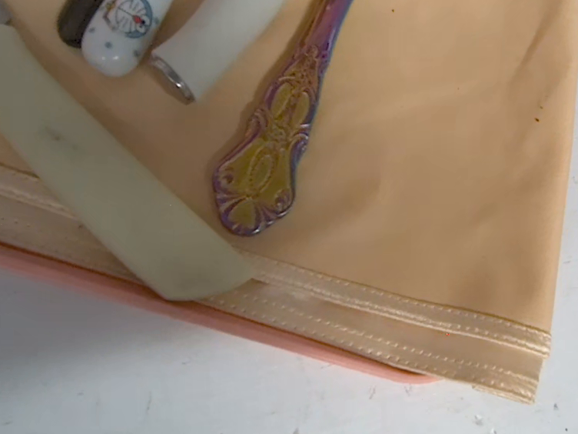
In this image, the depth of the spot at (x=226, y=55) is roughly seven inches.
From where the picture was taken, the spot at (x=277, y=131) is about seven inches away.
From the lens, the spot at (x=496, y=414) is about eight inches away.
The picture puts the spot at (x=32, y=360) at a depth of seven inches.
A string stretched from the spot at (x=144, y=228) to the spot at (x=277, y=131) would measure two inches.
